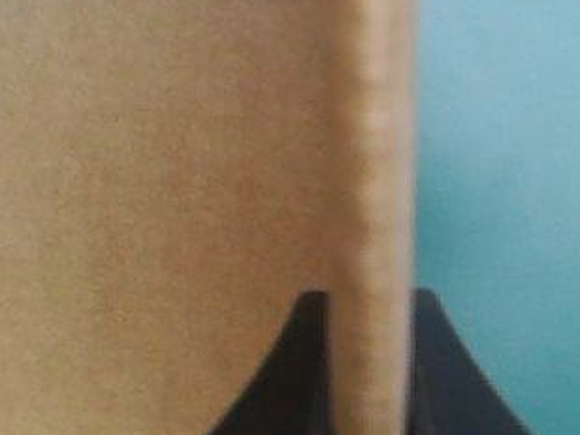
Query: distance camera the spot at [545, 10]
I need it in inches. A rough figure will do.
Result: 9
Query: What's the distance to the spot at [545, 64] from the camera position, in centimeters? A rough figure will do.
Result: 22
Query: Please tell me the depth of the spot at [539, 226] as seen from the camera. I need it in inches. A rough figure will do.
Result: 9
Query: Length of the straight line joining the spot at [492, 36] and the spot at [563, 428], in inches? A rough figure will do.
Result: 4
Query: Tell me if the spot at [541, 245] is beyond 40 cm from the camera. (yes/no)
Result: No
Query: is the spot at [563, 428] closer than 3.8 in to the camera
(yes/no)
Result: No
